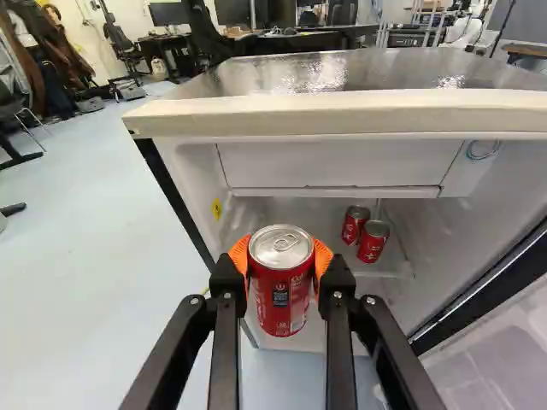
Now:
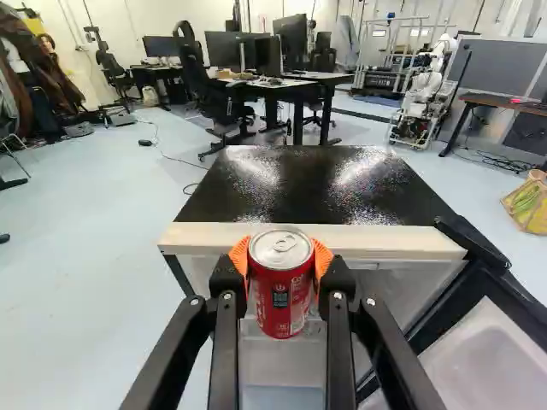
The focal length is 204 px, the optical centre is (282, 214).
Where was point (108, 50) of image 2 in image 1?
[114, 23]
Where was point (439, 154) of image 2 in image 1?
hidden
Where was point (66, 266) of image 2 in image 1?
[79, 232]
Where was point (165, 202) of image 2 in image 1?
hidden
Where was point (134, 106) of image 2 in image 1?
[144, 80]
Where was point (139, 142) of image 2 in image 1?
hidden
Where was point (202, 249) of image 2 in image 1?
[189, 124]
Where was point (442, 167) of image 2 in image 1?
hidden
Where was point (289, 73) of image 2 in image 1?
[305, 27]
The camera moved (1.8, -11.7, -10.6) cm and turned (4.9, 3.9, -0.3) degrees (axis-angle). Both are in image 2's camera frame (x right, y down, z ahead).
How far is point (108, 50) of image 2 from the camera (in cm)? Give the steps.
In image 1: (114, 23)
Lens distortion: too large to triangulate
Depth ≈ 407.0 cm
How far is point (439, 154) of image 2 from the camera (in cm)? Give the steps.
In image 1: hidden, so can't triangulate
Depth ≈ 253.5 cm
